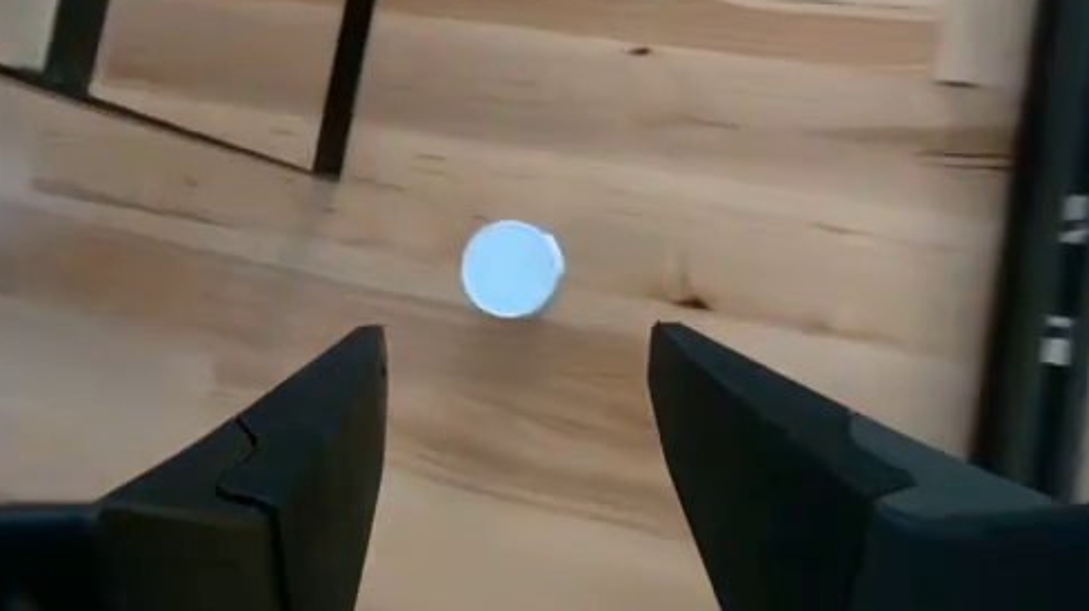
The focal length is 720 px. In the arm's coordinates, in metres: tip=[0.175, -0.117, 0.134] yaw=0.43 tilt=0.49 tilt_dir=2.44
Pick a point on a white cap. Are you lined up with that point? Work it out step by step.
White cap: at (514, 261)
Spot straight below the gripper: (585, 317)
Gap right in the image: about -0.015 m
Gap up in the image: about 0.017 m
Image right, in the arm's axes = (cos(yaw), sin(yaw)) = (cos(0.43), sin(0.43)) = (0.909, 0.417)
Image up, in the arm's axes = (-sin(yaw), cos(yaw)) = (-0.417, 0.909)
Move = gap right * image right + gap up * image up = -0.015 * (0.909, 0.417) + 0.017 * (-0.417, 0.909) = (-0.021, 0.009) m
Goal = tip + move = (0.175, -0.117) + (-0.021, 0.009) = (0.154, -0.108) m
Distance to move = sqrt((-0.021)^2 + 0.009^2) = 0.023 m
Lined up (within 0.02 m)? 0.023 >= 0.02, so no
